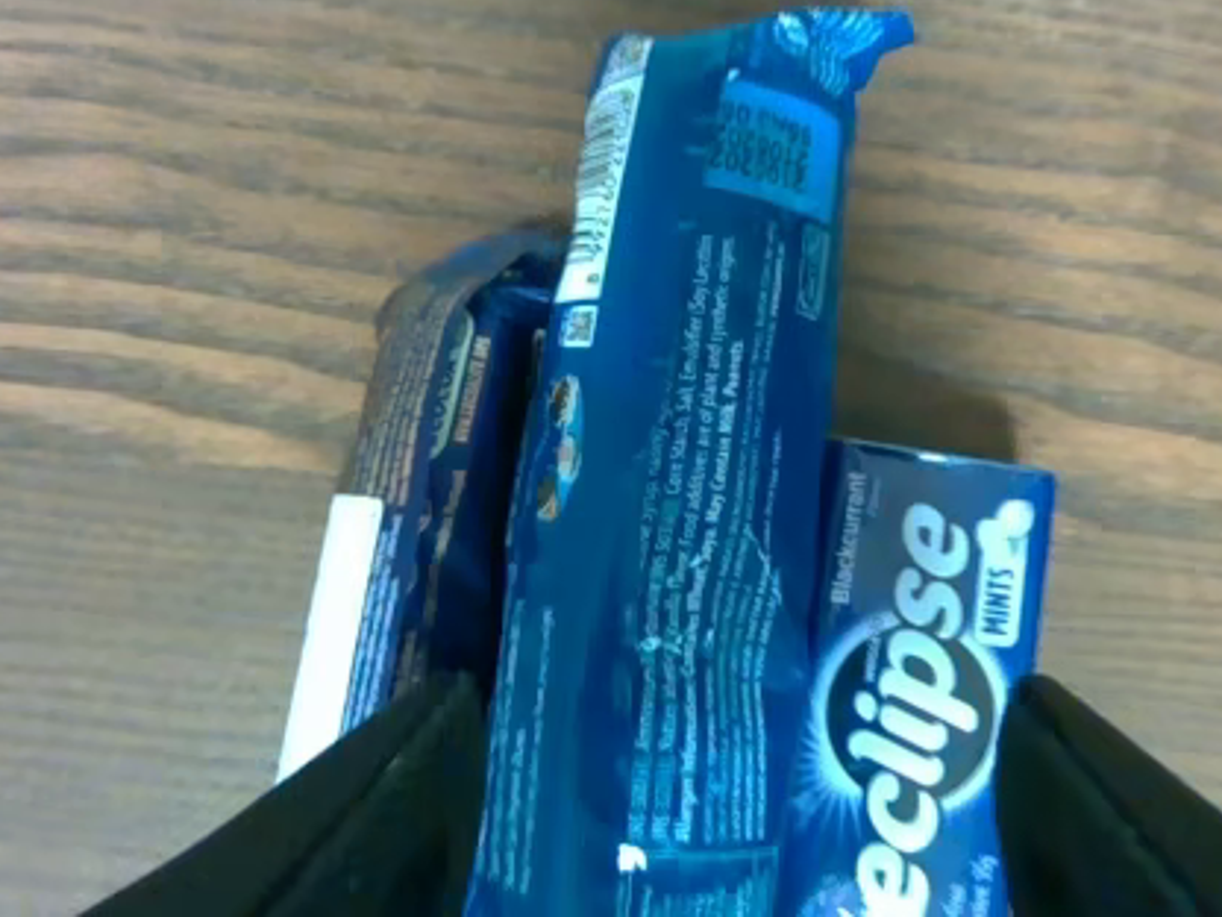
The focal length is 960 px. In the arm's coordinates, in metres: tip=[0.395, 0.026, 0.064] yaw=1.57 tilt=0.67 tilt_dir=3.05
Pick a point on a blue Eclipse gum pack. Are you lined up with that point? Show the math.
Blue Eclipse gum pack: at (938, 521)
Going straight down, the gripper lands at: (704, 689)
Gap right in the image: about 0.037 m
Gap up in the image: about 0.024 m
Image right, in the arm's axes = (cos(yaw), sin(yaw)) = (cos(1.57), sin(1.57)) = (0.001, 1.000)
Image up, in the arm's axes = (-sin(yaw), cos(yaw)) = (-1.000, 0.001)
Move = gap right * image right + gap up * image up = 0.037 * (0.001, 1.000) + 0.024 * (-1.000, 0.001) = (-0.024, 0.037) m
New position = tip + move = (0.395, 0.026) + (-0.024, 0.037) = (0.371, 0.063) m
Distance to move = sqrt((-0.024)^2 + 0.037^2) = 0.044 m
Lined up (within 0.02 m)? 0.044 >= 0.02, so no
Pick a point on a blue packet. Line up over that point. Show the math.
Blue packet: at (662, 509)
Going straight down, the gripper lands at: (704, 689)
Gap right in the image: about -0.006 m
Gap up in the image: about 0.024 m
Image right, in the arm's axes = (cos(yaw), sin(yaw)) = (cos(1.57), sin(1.57)) = (0.001, 1.000)
Image up, in the arm's axes = (-sin(yaw), cos(yaw)) = (-1.000, 0.001)
Move = gap right * image right + gap up * image up = -0.006 * (0.001, 1.000) + 0.024 * (-1.000, 0.001) = (-0.024, -0.006) m
New position = tip + move = (0.395, 0.026) + (-0.024, -0.006) = (0.371, 0.020) m
Distance to move = sqrt((-0.024)^2 + (-0.006)^2) = 0.025 m
Lined up before moving (within 0.02 m)? 0.025 >= 0.02, so no
